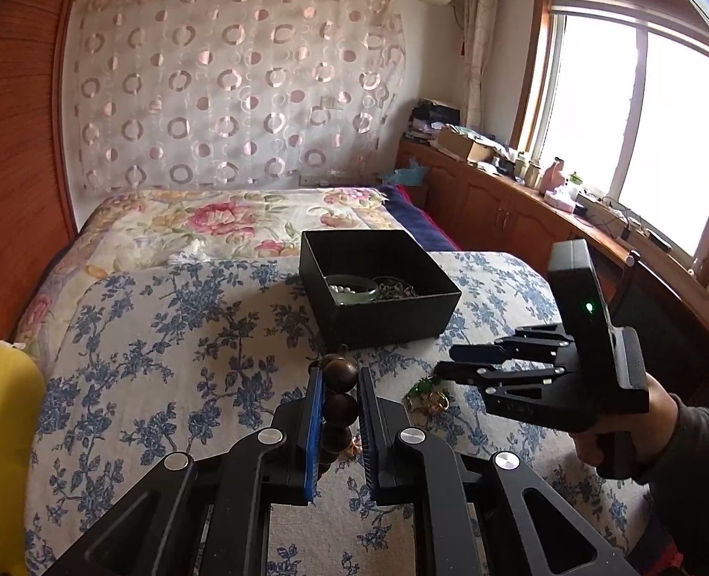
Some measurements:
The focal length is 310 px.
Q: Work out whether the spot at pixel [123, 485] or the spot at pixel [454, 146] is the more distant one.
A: the spot at pixel [454, 146]
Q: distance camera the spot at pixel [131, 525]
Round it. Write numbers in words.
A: four centimetres
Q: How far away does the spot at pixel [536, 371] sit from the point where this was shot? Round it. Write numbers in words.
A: nineteen centimetres
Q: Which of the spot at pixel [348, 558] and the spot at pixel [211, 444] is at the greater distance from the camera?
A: the spot at pixel [211, 444]
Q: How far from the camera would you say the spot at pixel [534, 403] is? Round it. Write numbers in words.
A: seventeen centimetres
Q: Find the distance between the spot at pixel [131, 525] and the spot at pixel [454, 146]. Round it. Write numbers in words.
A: two hundred six centimetres
